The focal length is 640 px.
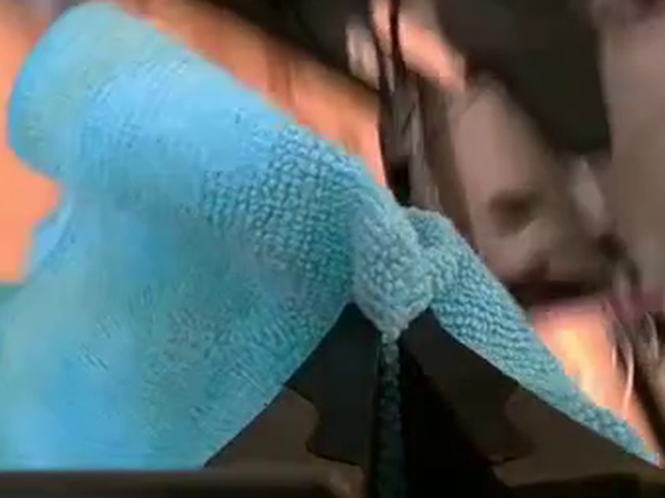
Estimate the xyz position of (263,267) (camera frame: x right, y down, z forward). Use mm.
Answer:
(-12, 3, 107)

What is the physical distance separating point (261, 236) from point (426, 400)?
40mm

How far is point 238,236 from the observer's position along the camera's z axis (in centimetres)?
10.7

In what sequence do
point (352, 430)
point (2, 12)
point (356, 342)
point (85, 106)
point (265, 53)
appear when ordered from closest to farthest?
point (352, 430) < point (356, 342) < point (85, 106) < point (2, 12) < point (265, 53)

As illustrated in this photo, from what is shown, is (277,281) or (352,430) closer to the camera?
(352,430)

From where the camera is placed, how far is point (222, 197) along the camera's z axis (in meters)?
0.106

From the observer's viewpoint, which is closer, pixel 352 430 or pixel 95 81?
pixel 352 430

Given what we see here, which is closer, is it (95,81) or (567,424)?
(567,424)

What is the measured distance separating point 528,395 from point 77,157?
0.091m

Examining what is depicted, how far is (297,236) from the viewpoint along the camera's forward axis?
0.335ft

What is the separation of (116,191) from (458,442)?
81 mm

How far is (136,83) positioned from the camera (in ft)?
0.380

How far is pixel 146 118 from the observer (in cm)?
11.2

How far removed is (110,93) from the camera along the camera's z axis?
116mm

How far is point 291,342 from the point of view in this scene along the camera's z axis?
10.5cm

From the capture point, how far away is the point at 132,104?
0.114 meters

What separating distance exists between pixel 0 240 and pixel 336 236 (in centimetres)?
21.6

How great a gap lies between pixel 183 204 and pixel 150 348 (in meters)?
0.032

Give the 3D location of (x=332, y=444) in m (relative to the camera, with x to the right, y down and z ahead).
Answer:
(0.000, 0.018, 0.061)

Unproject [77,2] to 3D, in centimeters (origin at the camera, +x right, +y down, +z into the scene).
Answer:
(-14.8, -14.3, 36.1)

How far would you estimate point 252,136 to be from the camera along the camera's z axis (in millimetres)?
105

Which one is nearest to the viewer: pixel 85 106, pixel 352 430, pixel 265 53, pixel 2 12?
pixel 352 430

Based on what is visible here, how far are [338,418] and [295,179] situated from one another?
0.046 metres
